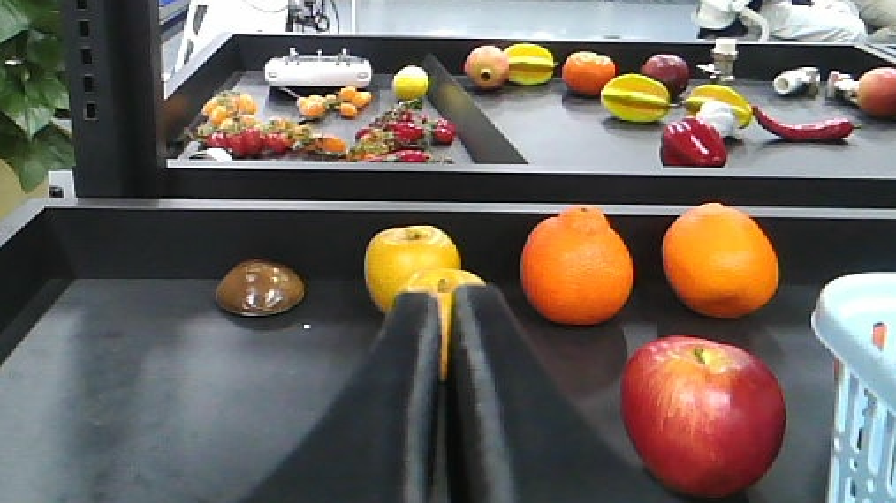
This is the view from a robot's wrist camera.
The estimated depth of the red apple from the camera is 0.514 m.
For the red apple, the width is 0.096 m.
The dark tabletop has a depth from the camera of 0.580 m.
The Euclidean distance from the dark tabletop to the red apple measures 0.375 m.
